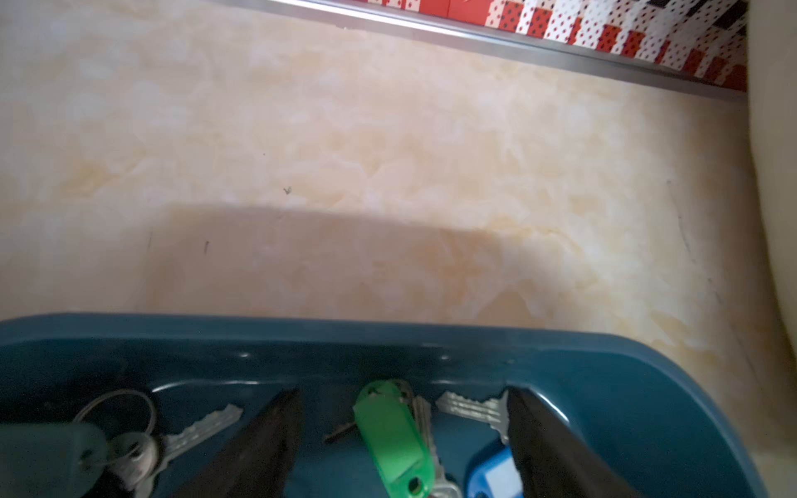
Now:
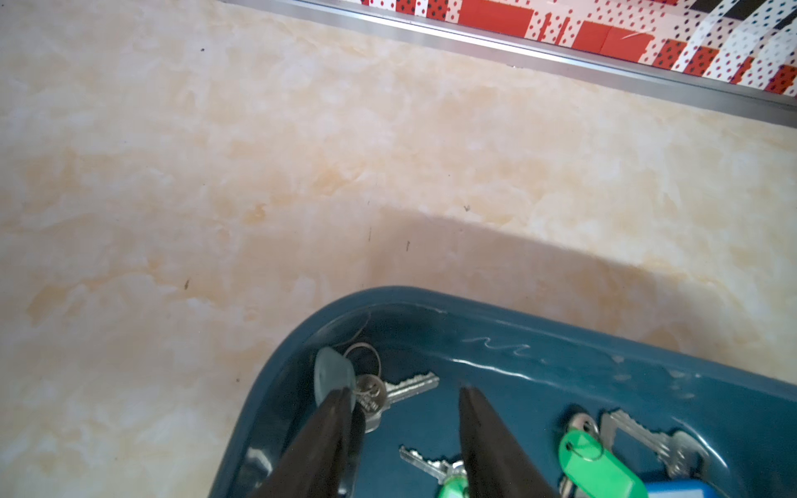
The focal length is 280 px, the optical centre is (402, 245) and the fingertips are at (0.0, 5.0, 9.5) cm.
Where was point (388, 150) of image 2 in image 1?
[180, 132]
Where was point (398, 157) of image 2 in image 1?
[194, 139]
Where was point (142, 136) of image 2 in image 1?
out of view
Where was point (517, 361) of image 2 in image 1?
[338, 365]
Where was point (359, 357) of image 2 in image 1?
[129, 406]
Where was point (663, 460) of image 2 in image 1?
[495, 427]
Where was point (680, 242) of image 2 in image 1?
[523, 198]
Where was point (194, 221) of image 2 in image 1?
out of view
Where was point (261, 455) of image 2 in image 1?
out of view
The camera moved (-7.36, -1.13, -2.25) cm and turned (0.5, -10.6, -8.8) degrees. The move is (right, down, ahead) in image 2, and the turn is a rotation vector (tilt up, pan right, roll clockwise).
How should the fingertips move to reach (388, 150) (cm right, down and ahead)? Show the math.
In image 1: (180, 132)
Lens distortion: small
Without the rotation = (180, 132) rotated by (-0.5, 10.6, 8.8) degrees = (271, 122)
Disparity in x = 271 − 388 = -117 px
Pixels from centre = 271 − 402 = -131 px
Depth = (focal length × move right − pixels from centre × move ahead) ÷ disparity = (280 × (-7.36) − (-131) × (-2.25)) ÷ (-117) = (-2060.8 − 294.75) ÷ (-117) = -2355.55 ÷ (-117) = 20.1 cm
Right of the camera ≈ -1.0 cm
Down from the camera ≈ -6.4 cm
Offset = (right, down, depth) − fingertips = (-1.0, -6.4, 20.1) − (0.0, 5.0, 9.5) = (-1.0, -11.4, 10.6) cm
Between the fingers? no
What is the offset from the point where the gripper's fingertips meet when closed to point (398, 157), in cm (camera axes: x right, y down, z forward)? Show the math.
In image 1: (194, 139)
Lens distortion: small
Without the rotation = (194, 139) rotated by (-0.5, 10.6, 8.8) degrees = (281, 129)
Disparity in x = 281 − 398 = -117 px
Pixels from centre = 281 − 402 = -121 px
Depth = (focal length × move right − pixels from centre × move ahead) ÷ disparity = (280 × (-7.36) − (-121) × (-2.25)) ÷ (-117) = (-2060.8 − 272.25) ÷ (-117) = -2333.05 ÷ (-117) = 19.9 cm
Right of the camera ≈ -0.3 cm
Down from the camera ≈ -5.9 cm
Offset = (right, down, depth) − fingertips = (-0.3, -5.9, 19.9) − (0.0, 5.0, 9.5) = (-0.3, -10.9, 10.4) cm
Between the fingers? no
